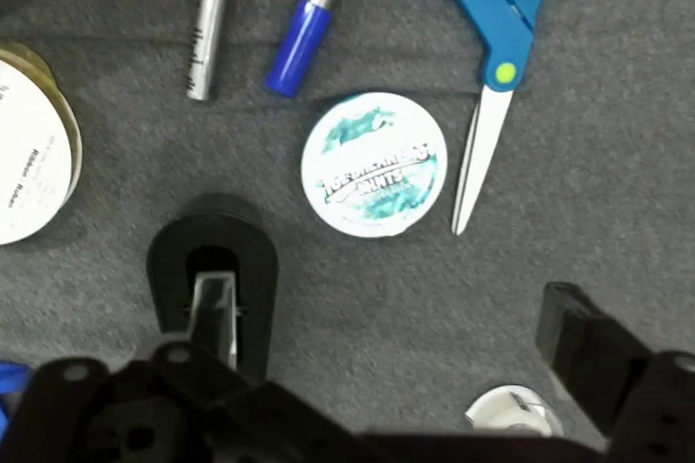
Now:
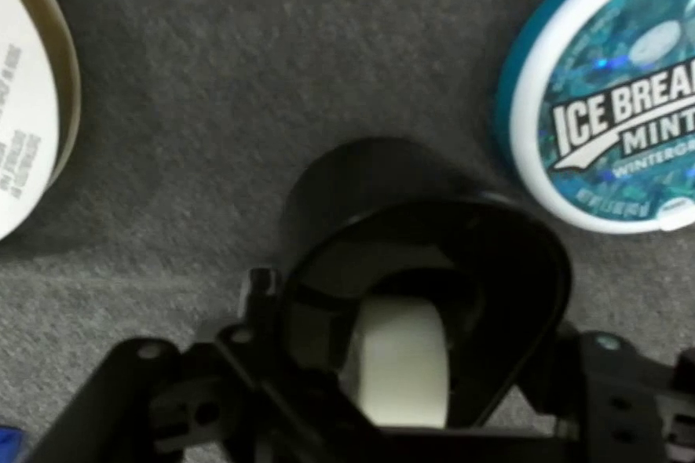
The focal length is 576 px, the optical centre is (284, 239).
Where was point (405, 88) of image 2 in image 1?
[253, 159]
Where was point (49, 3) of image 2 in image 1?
[70, 114]
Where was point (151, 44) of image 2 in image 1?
[120, 134]
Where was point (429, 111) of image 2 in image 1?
[267, 171]
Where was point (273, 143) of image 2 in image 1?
[184, 187]
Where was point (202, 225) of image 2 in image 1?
[145, 232]
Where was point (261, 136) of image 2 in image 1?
[178, 183]
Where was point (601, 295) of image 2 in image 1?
[378, 279]
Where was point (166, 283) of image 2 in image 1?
[123, 267]
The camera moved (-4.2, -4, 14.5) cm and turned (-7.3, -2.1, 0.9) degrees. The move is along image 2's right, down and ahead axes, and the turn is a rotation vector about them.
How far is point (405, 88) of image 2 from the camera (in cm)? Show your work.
In image 1: (253, 159)
Lens distortion: small
Corrected for the turn = (253, 159) rotated by (7.3, 2.1, -0.9) degrees = (272, 83)
Parallax in x = 272 − 405 = -133 px
Pixels from centre = 272 − 284 = -12 px
Depth = (focal length × move right − pixels from centre × move ahead) / parallax = (576 × (-4.2) − (-12) × 14.5) / (-133) = (-2419.2 − (-174)) / (-133) = -2245.2 / (-133) = 16.9 cm
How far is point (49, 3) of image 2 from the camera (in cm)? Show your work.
In image 1: (70, 114)
Lens distortion: small
Corrected for the turn = (70, 114) rotated by (7.3, 2.1, -0.9) degrees = (84, 40)
Parallax in y = 40 − 3 = 37 px
Pixels from centre = 40 − 239 = -199 px
Depth = (focal length × move down − pixels from centre × move ahead) / parallax = (576 × (-4) − (-199) × 14.5) / 37 = (-2304 − (-2885.5)) / 37 = 581.5 / 37 = 15.7 cm
